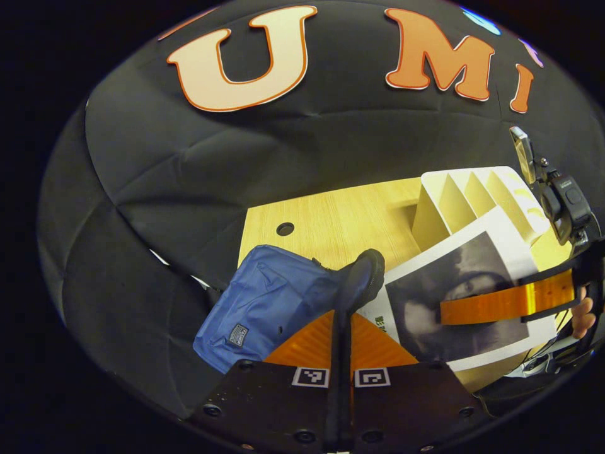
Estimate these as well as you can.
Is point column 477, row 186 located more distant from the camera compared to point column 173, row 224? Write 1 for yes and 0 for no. 0
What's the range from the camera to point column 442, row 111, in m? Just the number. 0.375
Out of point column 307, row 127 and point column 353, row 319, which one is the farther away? point column 307, row 127
